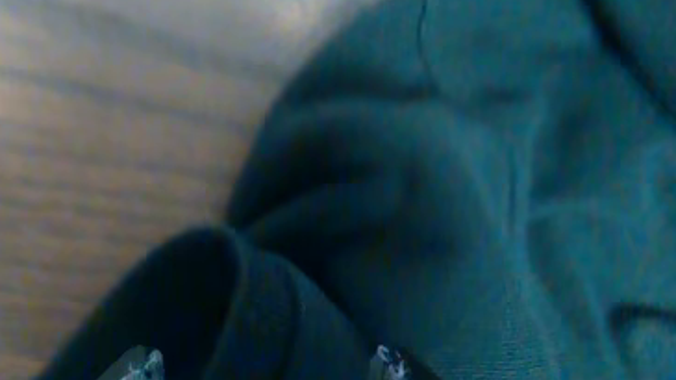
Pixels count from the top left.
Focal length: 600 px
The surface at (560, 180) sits 179 mm from the camera.
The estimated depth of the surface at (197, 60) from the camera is 144 mm.
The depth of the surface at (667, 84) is 187 mm.
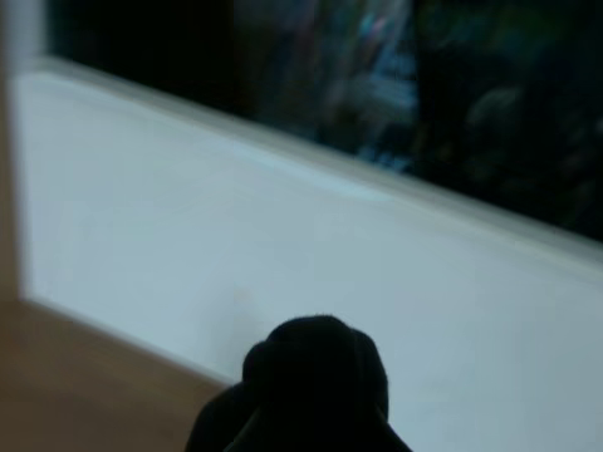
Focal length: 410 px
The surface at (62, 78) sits 506 mm from the camera.
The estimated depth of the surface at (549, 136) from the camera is 416 mm.
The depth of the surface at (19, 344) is 588 mm.
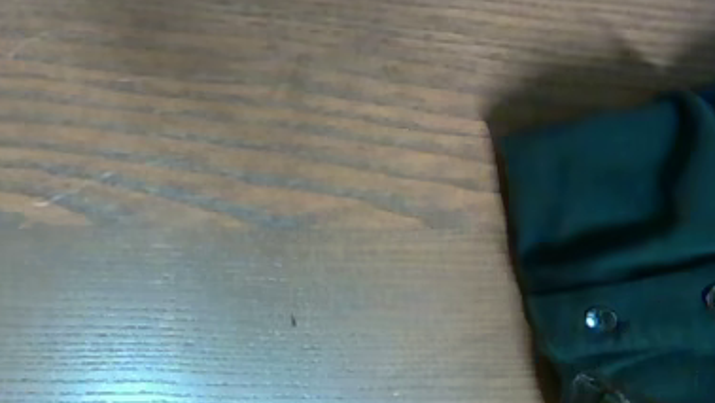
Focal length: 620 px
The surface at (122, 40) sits 277 mm from the camera.
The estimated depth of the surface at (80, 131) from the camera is 272 mm.
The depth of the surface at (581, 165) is 317 mm.
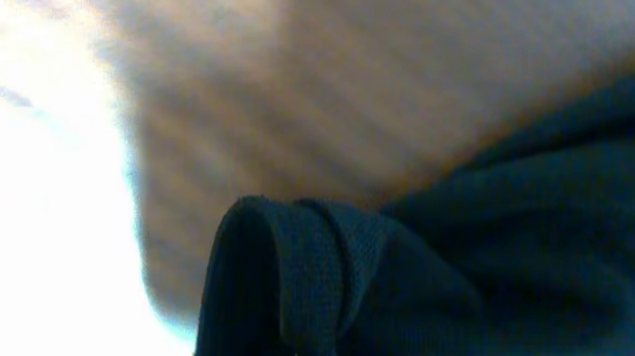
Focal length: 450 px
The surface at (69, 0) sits 86 mm from the camera.
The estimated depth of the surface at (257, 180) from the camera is 100 mm.
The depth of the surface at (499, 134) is 109 mm.
